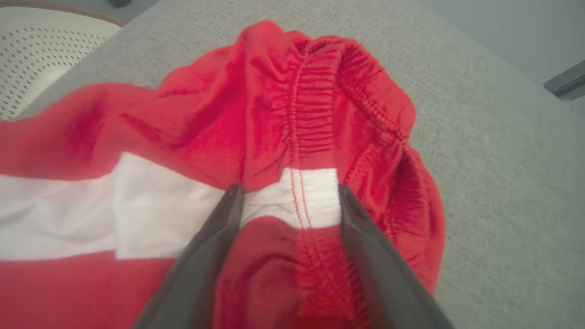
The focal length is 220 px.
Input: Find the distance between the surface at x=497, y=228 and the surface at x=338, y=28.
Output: Approximately 143mm
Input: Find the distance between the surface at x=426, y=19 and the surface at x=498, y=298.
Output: Approximately 181mm
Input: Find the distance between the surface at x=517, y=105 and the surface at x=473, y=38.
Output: Approximately 62mm
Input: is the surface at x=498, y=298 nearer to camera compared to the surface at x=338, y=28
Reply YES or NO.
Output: YES
